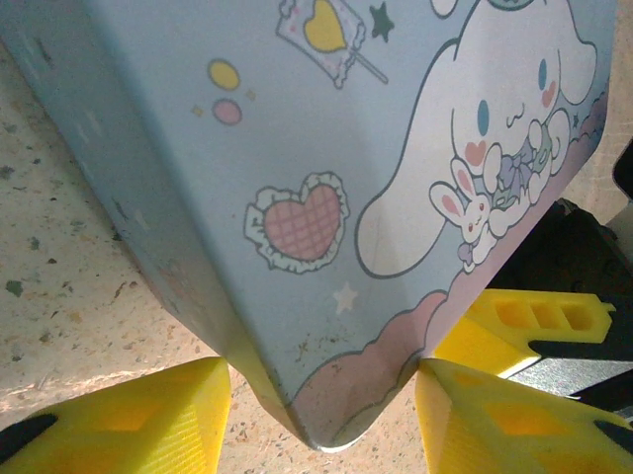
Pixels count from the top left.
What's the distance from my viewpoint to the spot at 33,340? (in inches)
4.0 in

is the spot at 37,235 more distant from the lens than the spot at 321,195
Yes

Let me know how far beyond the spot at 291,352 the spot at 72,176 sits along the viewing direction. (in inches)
1.5 in

